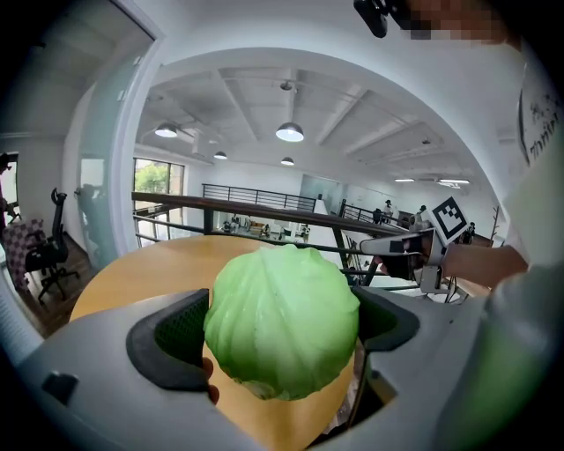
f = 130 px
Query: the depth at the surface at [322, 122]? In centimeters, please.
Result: 387.1
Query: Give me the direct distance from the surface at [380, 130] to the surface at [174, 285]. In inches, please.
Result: 212.9
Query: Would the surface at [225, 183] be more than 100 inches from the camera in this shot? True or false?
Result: true
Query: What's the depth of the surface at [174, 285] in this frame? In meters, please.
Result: 0.365
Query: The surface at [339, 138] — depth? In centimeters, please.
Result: 465.3
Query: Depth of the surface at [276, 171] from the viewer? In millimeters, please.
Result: 6151
